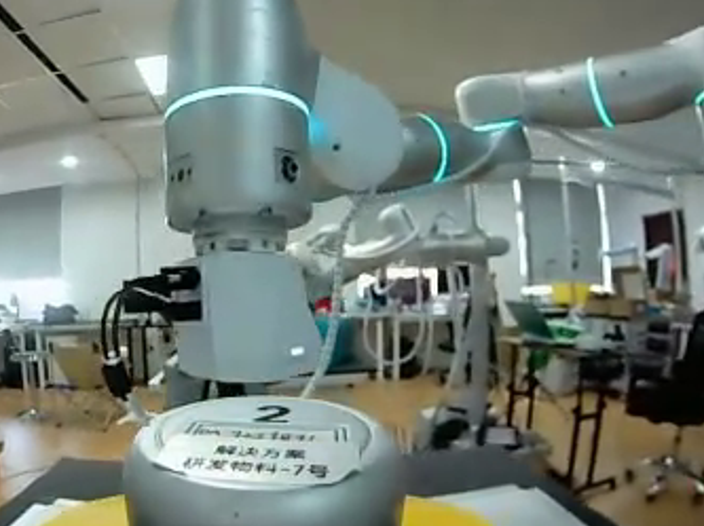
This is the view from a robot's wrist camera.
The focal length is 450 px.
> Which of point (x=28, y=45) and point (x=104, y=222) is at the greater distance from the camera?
point (x=104, y=222)
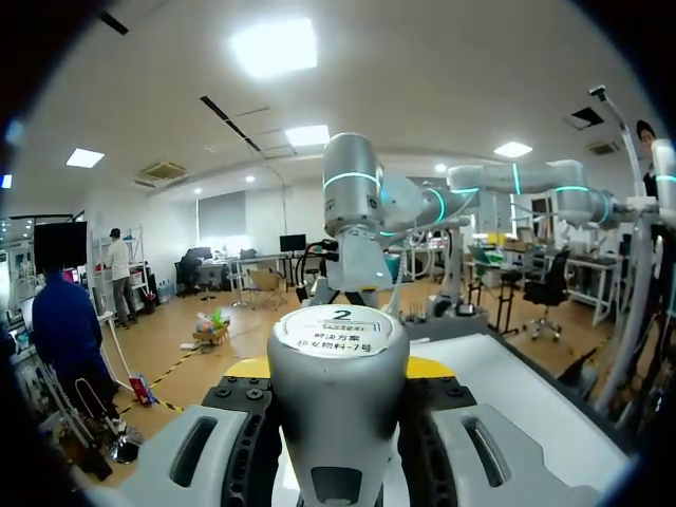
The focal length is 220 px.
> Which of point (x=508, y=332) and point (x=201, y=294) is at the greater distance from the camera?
point (x=201, y=294)
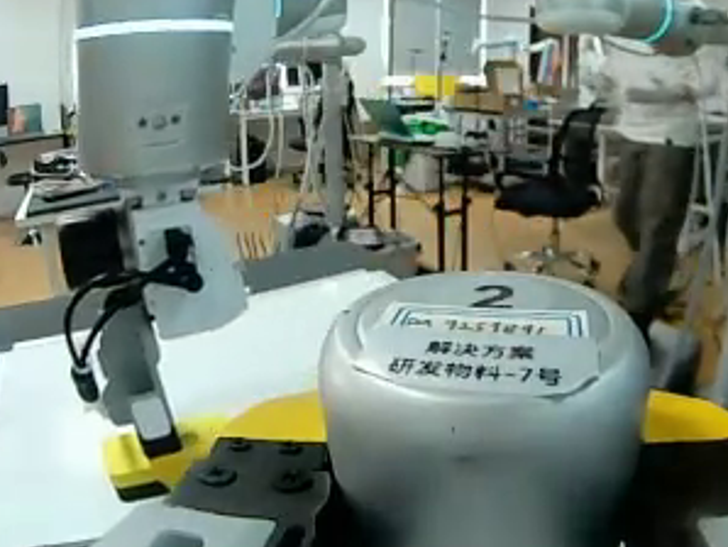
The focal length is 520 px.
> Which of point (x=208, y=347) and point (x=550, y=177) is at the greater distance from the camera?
point (x=550, y=177)
